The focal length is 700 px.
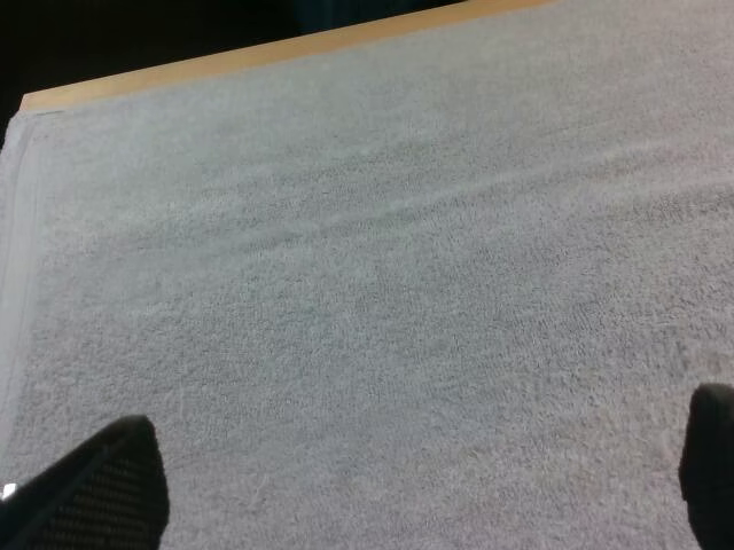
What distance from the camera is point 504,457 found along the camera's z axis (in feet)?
1.146

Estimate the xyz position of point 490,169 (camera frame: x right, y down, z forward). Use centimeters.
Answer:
(7.9, -8.6, 50.8)

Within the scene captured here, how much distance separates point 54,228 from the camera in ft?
1.718

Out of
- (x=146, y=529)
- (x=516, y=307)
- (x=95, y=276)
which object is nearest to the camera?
(x=146, y=529)

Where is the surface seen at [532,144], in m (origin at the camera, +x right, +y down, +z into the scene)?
(0.113, -0.106, 0.521)

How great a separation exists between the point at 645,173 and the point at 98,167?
421 millimetres

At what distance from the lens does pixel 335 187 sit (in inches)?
20.31

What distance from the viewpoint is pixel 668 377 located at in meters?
0.369

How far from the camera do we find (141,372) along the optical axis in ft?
1.366

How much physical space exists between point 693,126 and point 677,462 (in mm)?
281

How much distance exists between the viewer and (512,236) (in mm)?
456

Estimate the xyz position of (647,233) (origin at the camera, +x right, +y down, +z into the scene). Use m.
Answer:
(0.168, -0.034, 0.444)

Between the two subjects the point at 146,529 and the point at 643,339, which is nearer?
the point at 146,529

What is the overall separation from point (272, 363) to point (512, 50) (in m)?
0.375

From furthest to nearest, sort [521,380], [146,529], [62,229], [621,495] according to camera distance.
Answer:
[62,229] > [521,380] > [621,495] > [146,529]

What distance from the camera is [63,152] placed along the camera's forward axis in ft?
1.947

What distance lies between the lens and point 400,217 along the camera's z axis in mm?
484

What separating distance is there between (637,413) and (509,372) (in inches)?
2.64

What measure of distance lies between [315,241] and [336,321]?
76 millimetres

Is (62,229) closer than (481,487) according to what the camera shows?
No

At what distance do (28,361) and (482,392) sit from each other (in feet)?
0.915

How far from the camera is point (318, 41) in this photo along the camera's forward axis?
2.235 feet

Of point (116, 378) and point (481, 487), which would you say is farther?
point (116, 378)
